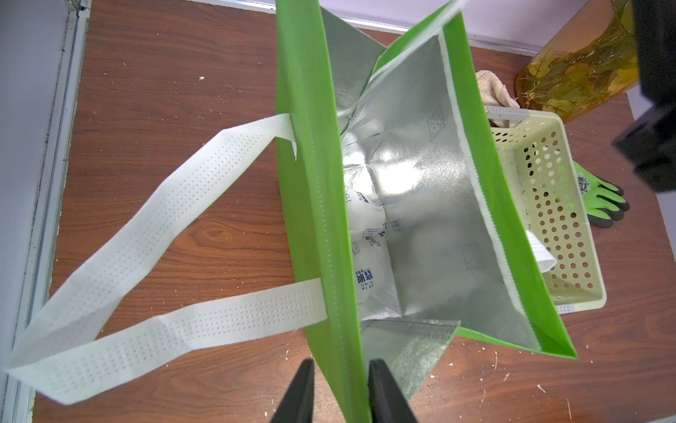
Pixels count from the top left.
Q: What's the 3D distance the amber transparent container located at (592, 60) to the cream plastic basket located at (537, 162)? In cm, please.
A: 16.6 centimetres.
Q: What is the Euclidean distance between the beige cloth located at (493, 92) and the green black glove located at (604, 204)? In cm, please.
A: 29.8 centimetres.
